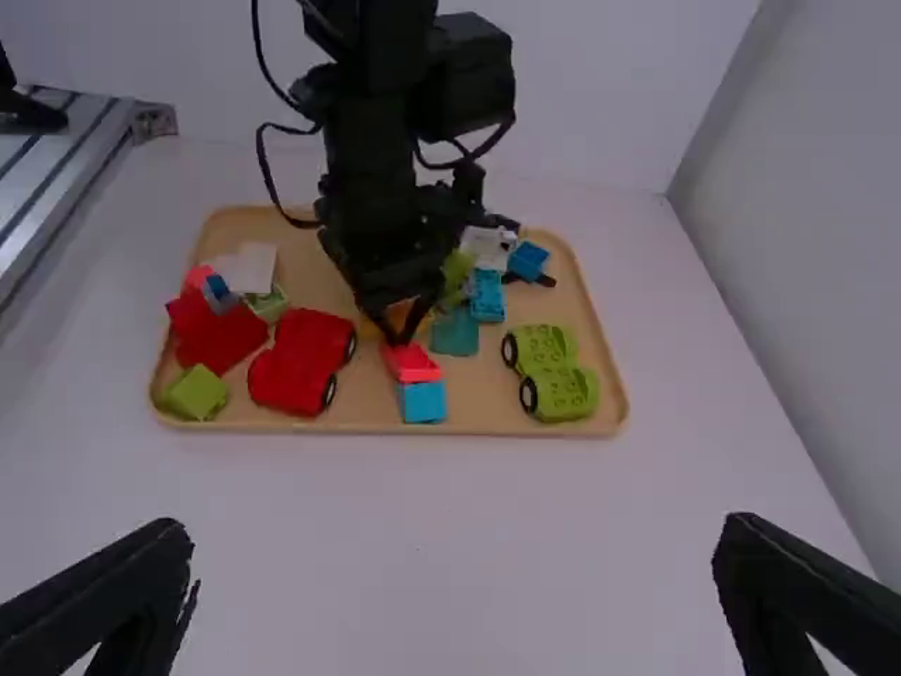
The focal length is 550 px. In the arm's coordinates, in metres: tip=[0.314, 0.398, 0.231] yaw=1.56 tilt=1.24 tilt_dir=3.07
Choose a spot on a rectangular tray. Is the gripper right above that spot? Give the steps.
Rectangular tray: at (486, 406)
Spot straight below the gripper: below the picture
Gap right in the picture: about 0.071 m
Gap up in the picture: about 0.240 m
Picture right, in the arm's axes = (cos(yaw), sin(yaw)) = (cos(1.56), sin(1.56)) = (0.011, 1.000)
Picture up, in the arm's axes = (-sin(yaw), cos(yaw)) = (-1.000, 0.011)
Move = gap right * picture right + gap up * picture up = 0.071 * (0.011, 1.000) + 0.240 * (-1.000, 0.011) = (-0.239, 0.074) m
New position = tip + move = (0.314, 0.398) + (-0.239, 0.074) = (0.075, 0.472) m
Length of the move = sqrt((-0.239)^2 + 0.074^2) = 0.250 m
Lined up (within 0.02 m)? 0.250 >= 0.02, so no
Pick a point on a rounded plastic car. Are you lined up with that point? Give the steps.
Rounded plastic car: at (296, 358)
Spot straight below the gripper: below the picture
Gap right in the picture: about -0.081 m
Gap up in the picture: about 0.246 m
Picture right, in the arm's axes = (cos(yaw), sin(yaw)) = (cos(1.56), sin(1.56)) = (0.011, 1.000)
Picture up, in the arm's axes = (-sin(yaw), cos(yaw)) = (-1.000, 0.011)
Move = gap right * picture right + gap up * picture up = -0.081 * (0.011, 1.000) + 0.246 * (-1.000, 0.011) = (-0.247, -0.078) m
New position = tip + move = (0.314, 0.398) + (-0.247, -0.078) = (0.067, 0.320) m
Length of the move = sqrt((-0.247)^2 + (-0.078)^2) = 0.259 m
Lined up (within 0.02 m)? 0.259 >= 0.02, so no
